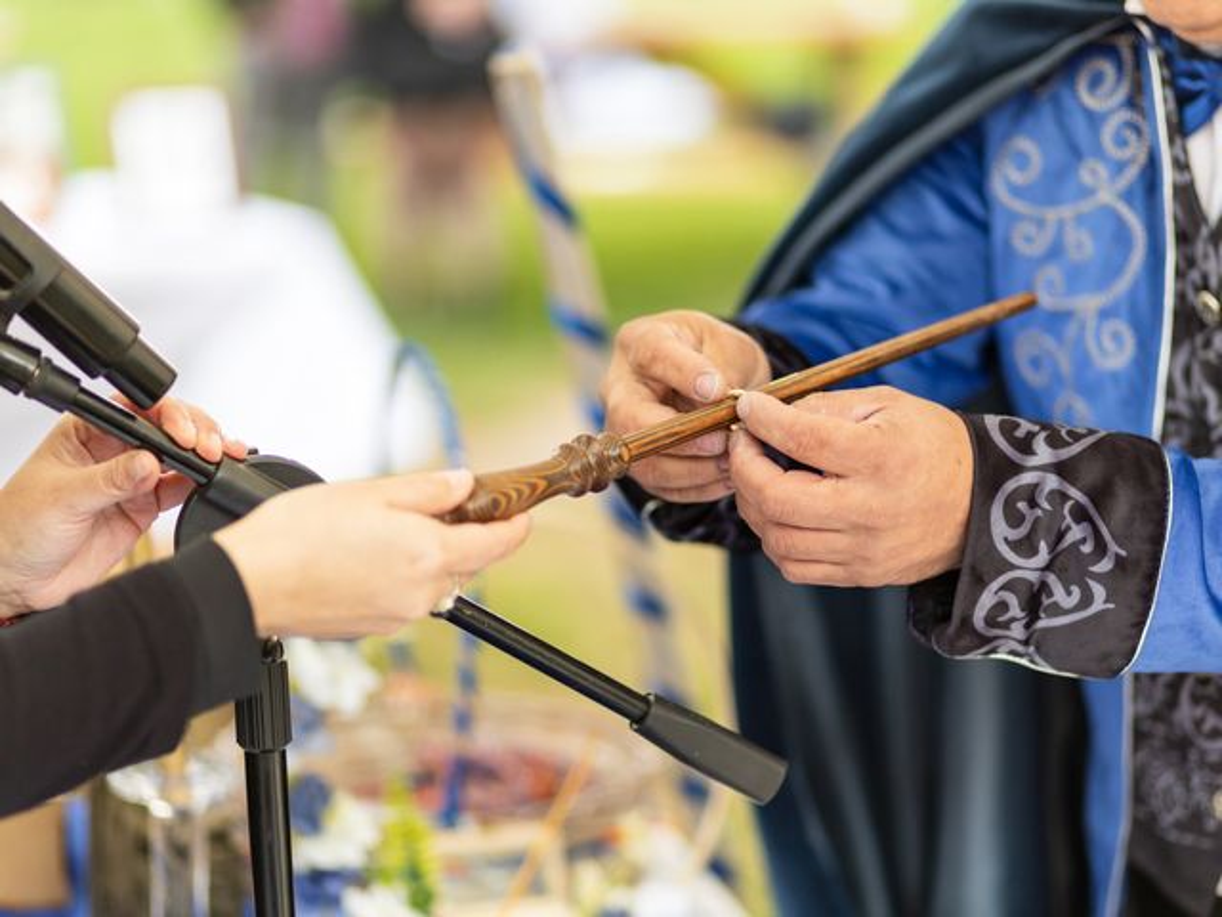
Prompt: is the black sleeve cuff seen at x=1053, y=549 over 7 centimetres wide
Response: Yes

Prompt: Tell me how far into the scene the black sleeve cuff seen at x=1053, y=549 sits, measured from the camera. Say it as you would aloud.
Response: One hundred thirty-nine centimetres

